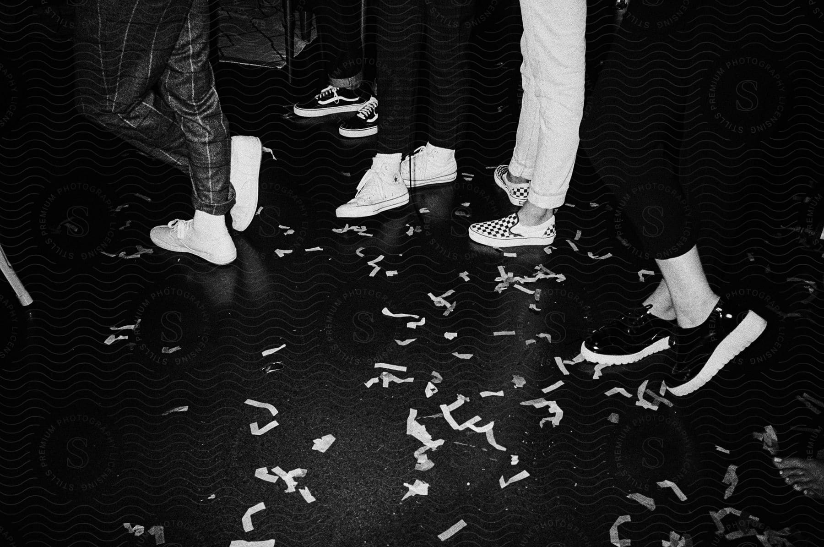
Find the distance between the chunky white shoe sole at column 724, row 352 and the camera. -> 171.6 cm
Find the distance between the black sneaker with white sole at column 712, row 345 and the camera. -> 172.1 cm
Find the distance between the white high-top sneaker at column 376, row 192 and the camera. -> 228.6 cm
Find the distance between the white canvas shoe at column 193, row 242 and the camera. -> 205.6 cm
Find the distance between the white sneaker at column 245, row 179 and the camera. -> 213.6 cm
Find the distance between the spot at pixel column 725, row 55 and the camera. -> 154.2 cm
